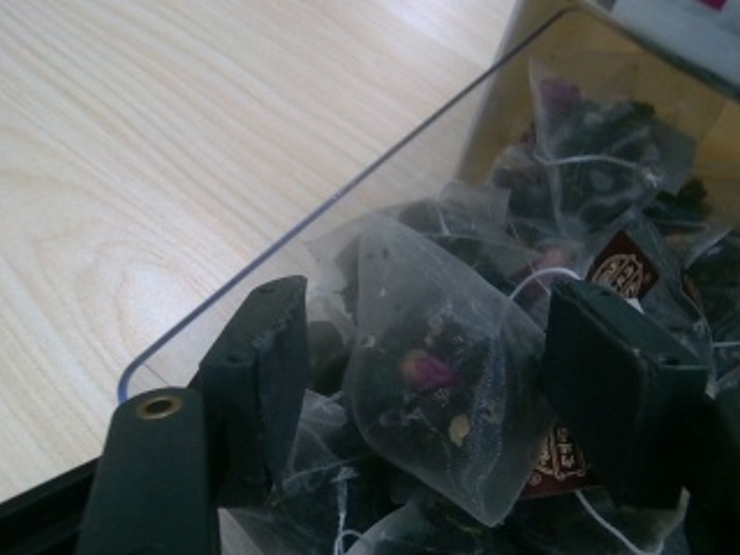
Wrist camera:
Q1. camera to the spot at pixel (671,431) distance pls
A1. ~2.5 inches

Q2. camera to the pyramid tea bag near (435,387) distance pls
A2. ~3.8 inches

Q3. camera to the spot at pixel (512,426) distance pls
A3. ~3.6 inches

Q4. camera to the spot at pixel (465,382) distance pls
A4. ~3.7 inches

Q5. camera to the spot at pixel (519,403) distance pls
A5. ~3.3 inches

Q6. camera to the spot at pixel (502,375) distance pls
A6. ~3.5 inches

